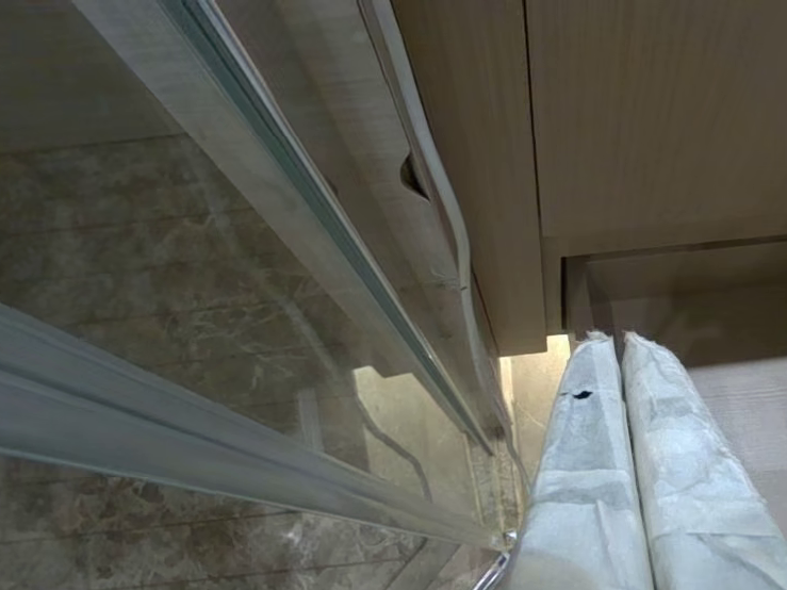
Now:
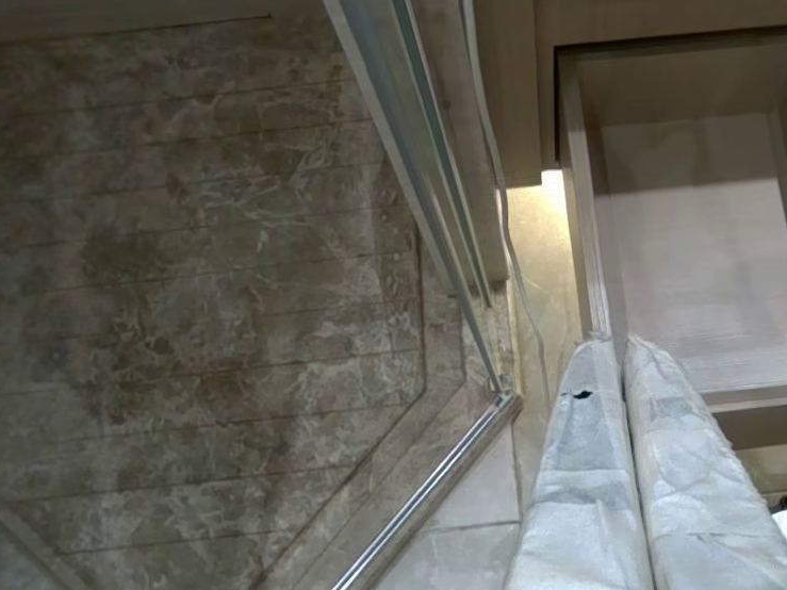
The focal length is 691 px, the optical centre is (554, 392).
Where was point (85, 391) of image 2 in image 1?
[71, 541]
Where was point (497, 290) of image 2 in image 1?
[499, 436]
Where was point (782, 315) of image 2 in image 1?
out of view
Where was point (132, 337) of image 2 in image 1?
[120, 482]
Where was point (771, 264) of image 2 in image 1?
out of view
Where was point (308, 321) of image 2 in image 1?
hidden
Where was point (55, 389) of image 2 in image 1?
[40, 539]
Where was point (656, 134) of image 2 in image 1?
[670, 308]
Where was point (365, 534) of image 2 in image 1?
out of view
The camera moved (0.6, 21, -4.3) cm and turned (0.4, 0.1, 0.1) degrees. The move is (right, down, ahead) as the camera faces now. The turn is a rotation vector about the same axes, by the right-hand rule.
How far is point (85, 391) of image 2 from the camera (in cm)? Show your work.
Same point in image 1: (71, 541)
Lens distortion: small
With the camera's turn undone = (71, 541) rotated by (-0.4, -0.1, -0.1) degrees = (69, 547)
Disparity in y = 547 - 391 = 156 px
Pixels from centre = 547 - 392 = 155 px
Depth = (focal length * move down - pixels from centre * move ahead) / disparity = (691 * 21 - 155 * (-4.3)) / 156 = (14511 - (-666.5)) / 156 = 15177.5 / 156 = 97.3 cm
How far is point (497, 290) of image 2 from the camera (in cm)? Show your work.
Same point in image 1: (499, 436)
Lens distortion: small
With the camera's turn undone = (499, 436) rotated by (-0.4, -0.1, -0.1) degrees = (498, 441)
Disparity in y = 441 - 290 = 151 px
Pixels from centre = 441 - 392 = 49 px
Depth = (focal length * move down - pixels from centre * move ahead) / disparity = (691 * 21 - 49 * (-4.3)) / 151 = (14511 - (-210.7)) / 151 = 14721.7 / 151 = 97.5 cm
